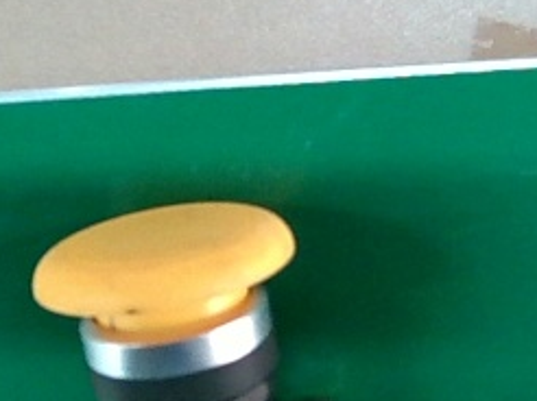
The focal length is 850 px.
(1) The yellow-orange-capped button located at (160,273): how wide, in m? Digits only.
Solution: 0.039
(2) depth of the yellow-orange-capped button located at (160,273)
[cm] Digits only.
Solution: 12.1
